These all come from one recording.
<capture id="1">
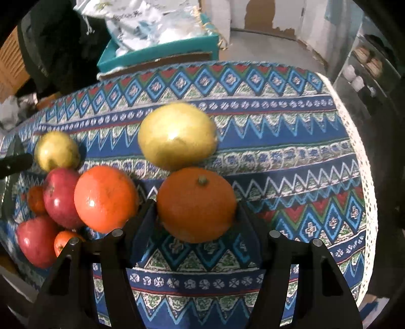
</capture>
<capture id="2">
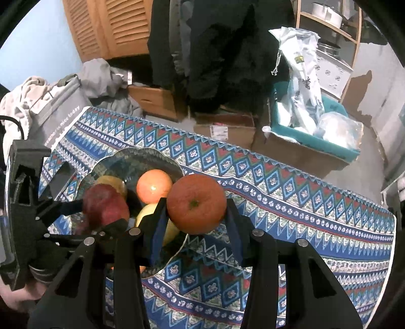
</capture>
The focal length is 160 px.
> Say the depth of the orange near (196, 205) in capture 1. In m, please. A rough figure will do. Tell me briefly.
Somewhere near 0.09 m.
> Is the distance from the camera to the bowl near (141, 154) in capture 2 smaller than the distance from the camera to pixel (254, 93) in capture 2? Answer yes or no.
Yes
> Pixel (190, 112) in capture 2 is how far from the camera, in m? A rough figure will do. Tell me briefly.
About 0.88 m from the camera.
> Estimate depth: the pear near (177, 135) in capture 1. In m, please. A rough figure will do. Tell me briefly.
It's roughly 0.12 m from the lens.
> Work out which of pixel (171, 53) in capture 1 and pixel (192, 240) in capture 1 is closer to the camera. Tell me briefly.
Going with pixel (192, 240) in capture 1.
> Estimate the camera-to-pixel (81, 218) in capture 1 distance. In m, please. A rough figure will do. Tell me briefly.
0.11 m or so.
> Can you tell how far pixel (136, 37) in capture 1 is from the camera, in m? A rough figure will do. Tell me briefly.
It's about 0.34 m away.
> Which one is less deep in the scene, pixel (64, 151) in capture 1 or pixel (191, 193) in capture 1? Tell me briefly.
The closer one is pixel (191, 193) in capture 1.
